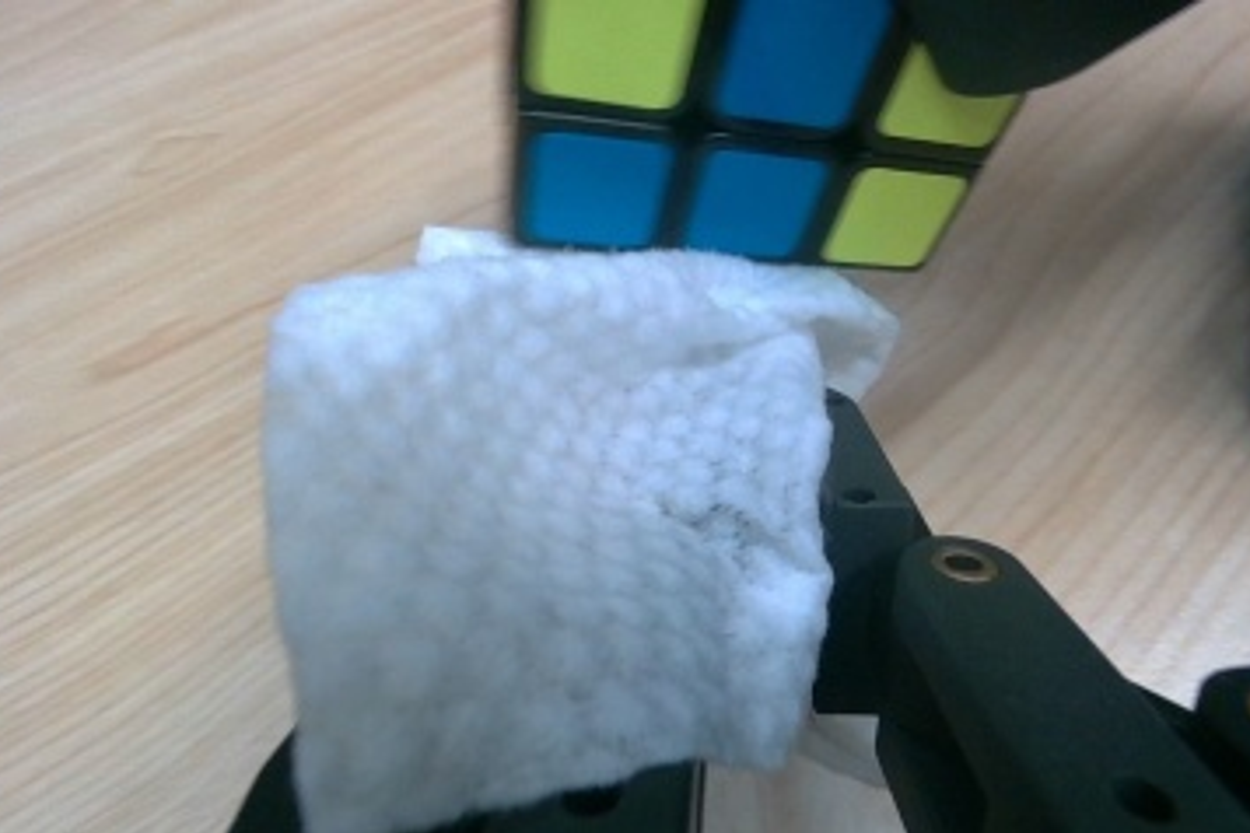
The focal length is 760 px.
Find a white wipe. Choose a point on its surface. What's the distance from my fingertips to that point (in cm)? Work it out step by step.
Where the fingertips would meet: pixel (758, 464), depth ≈ 11.2 cm
White wipe: pixel (547, 428), depth ≈ 6.9 cm
Ahead = object depth - fingertip depth = 6.9 - 11.2 = -4.3 cm
Right of the fingertips ≈ -2.3 cm
Down from the fingertips ≈ -0.6 cm
Straight-line distance = √(ahead² + right² + down²) = √((-4.3)² + (-2.3)² + (-0.6)²) = 4.9 cm
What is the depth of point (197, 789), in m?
0.111
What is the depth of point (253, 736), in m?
0.115
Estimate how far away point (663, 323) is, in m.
0.078
